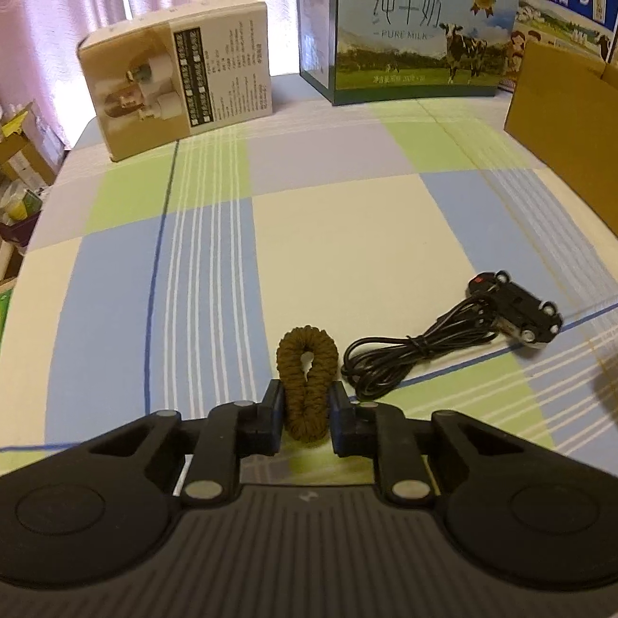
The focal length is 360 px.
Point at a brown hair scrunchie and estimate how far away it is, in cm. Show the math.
Pixel: (308, 376)
Edge pixels: (307, 325), (307, 444)
Size in pixels = 444 - 325 = 119 px
True size ≈ 5.6 cm
Distance from the camera = focal length · true size / size in pixels = 360 · 5.6 / 119 = 16.9 cm
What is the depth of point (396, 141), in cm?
31.9
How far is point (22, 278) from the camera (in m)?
0.227
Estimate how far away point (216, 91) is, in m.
0.300
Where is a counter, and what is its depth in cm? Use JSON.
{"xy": [342, 238], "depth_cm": 24.4}
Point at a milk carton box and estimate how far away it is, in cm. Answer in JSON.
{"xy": [419, 48], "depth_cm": 32.3}
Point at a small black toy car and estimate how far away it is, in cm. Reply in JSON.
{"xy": [516, 312], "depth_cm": 18.4}
